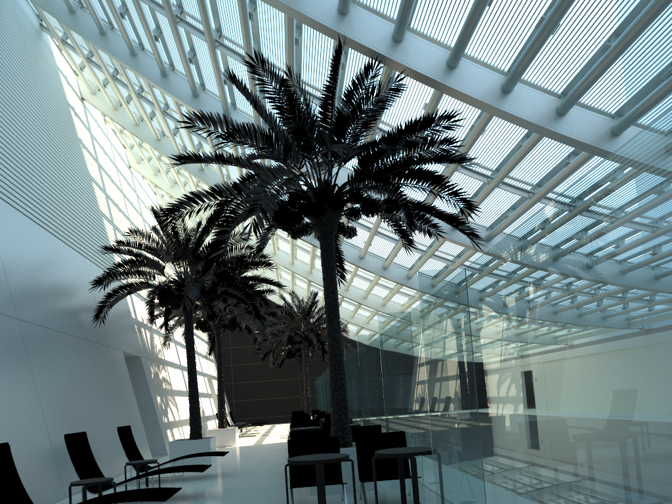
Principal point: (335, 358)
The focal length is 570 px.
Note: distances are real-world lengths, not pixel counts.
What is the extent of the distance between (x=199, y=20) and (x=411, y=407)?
9.52 m

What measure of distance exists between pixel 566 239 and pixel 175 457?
39.0ft

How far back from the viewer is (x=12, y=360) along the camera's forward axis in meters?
9.50

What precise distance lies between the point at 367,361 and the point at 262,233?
3240 millimetres

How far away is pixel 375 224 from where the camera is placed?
17.2 meters

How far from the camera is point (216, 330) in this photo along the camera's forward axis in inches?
806

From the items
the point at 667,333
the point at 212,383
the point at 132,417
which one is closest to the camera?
the point at 667,333

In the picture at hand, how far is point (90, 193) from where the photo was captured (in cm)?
1809

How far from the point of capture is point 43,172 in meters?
14.0

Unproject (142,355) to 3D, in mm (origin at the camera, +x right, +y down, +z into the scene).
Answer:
(-6305, -102, 18667)

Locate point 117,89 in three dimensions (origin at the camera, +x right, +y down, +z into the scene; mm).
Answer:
(-7105, -8730, 18575)

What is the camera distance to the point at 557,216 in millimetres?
3890

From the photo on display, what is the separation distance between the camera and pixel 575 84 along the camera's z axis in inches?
353

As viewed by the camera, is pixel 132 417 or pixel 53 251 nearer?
pixel 53 251

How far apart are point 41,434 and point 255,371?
1161 inches

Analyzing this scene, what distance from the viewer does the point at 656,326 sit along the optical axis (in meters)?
2.92

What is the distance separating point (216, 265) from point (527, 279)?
1054cm

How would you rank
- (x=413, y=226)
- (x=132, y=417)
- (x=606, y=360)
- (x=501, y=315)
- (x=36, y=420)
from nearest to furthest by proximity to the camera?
(x=606, y=360) → (x=501, y=315) → (x=413, y=226) → (x=36, y=420) → (x=132, y=417)

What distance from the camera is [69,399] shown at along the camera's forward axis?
11439mm

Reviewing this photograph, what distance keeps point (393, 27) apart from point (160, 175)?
67.0 feet

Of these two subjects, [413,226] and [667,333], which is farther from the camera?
[413,226]

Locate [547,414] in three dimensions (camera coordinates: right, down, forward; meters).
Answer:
(1.57, 0.41, 4.24)

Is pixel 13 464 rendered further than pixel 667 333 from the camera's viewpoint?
Yes
